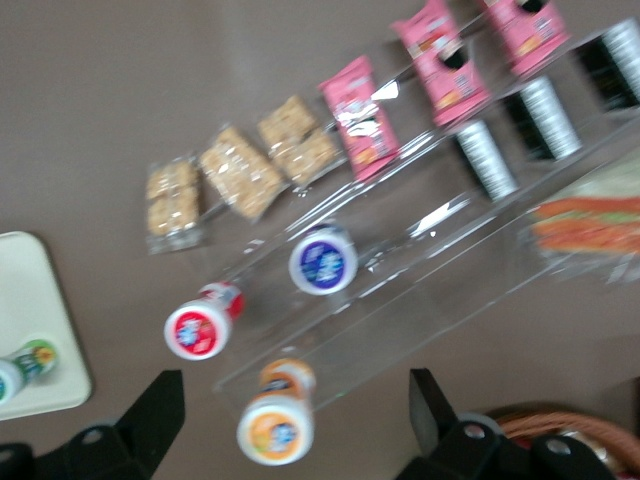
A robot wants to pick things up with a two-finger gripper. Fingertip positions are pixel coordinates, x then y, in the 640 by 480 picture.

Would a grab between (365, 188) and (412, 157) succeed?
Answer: No

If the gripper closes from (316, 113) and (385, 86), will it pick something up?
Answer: Yes

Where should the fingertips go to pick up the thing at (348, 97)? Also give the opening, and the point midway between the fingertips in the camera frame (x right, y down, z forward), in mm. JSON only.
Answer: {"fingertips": [[331, 136], [387, 110]], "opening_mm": 70, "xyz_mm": [40, -137, 449]}

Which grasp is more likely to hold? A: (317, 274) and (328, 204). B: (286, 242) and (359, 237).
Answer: B

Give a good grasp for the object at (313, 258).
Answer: [[283, 249], [365, 264]]

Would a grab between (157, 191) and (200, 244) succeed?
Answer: No

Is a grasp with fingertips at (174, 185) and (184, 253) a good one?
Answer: No

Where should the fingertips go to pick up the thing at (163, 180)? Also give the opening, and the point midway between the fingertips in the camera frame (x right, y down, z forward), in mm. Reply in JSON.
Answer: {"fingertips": [[146, 207], [207, 199]], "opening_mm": 81, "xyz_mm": [-189, -47, 491]}

